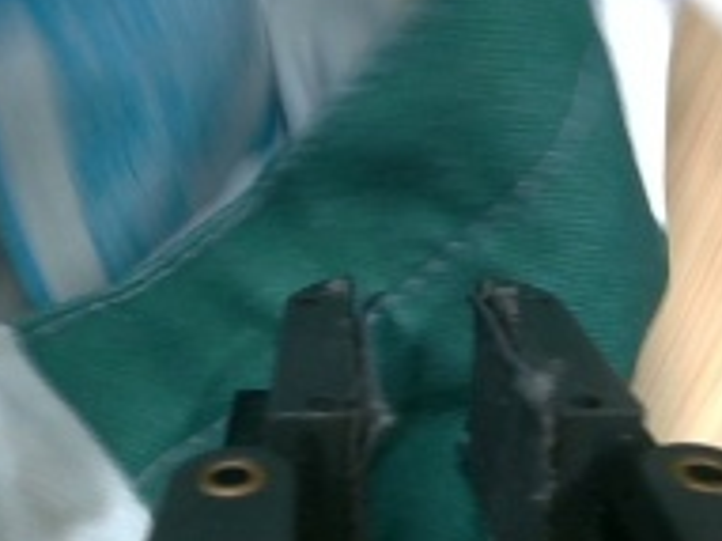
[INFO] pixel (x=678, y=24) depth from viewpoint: 10.5 in
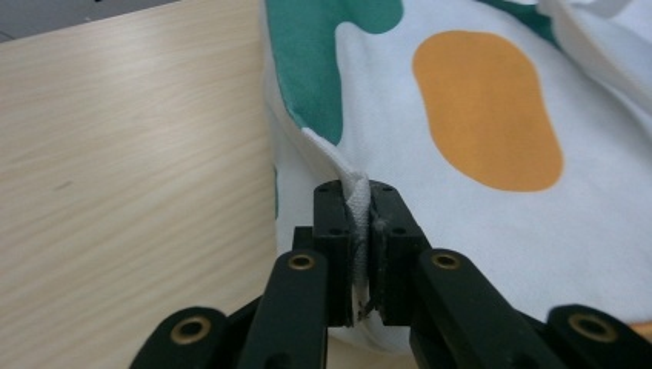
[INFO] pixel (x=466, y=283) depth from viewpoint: 2.5 in
